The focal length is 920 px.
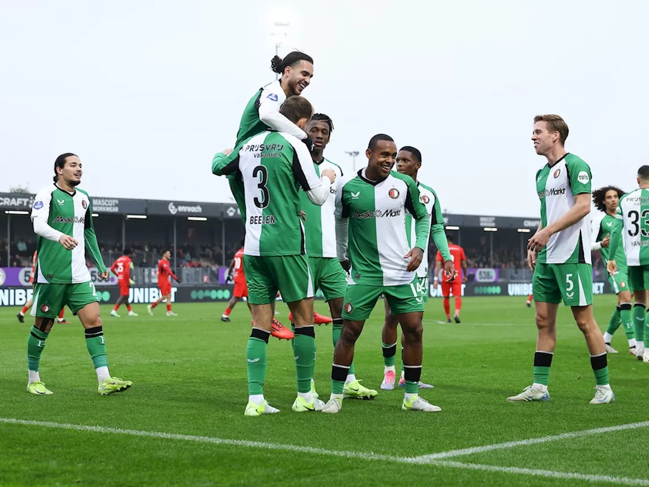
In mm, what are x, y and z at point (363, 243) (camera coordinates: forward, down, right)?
(7211, 0, 306)

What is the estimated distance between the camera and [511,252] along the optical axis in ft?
223

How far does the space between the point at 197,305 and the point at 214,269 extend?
6.53m

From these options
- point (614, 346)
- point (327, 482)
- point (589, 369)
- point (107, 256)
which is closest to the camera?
point (327, 482)

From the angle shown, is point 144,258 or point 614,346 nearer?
point 614,346

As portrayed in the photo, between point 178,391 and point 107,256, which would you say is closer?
point 178,391

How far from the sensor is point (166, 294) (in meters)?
27.2

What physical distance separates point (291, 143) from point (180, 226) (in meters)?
48.7

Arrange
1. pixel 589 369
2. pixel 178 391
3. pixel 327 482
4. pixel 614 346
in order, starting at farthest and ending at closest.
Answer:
pixel 614 346, pixel 589 369, pixel 178 391, pixel 327 482

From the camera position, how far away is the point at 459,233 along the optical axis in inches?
2586

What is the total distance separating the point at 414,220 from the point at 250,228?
1.50 m

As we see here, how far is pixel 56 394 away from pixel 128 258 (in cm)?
1978

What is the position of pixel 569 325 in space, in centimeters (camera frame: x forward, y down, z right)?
(1996, 179, 536)

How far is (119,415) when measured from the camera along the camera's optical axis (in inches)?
260

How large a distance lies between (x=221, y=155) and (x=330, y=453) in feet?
9.24

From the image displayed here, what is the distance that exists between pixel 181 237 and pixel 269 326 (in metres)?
48.2

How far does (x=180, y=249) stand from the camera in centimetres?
5296

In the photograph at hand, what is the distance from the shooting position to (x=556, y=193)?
757cm

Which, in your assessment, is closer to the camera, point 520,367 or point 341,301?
point 341,301

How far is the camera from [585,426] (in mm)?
6114

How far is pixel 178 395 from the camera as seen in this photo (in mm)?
7877

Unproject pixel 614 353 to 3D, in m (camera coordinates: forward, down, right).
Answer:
(12.60, 1.52, 4.01)

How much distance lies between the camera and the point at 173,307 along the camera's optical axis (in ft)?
110
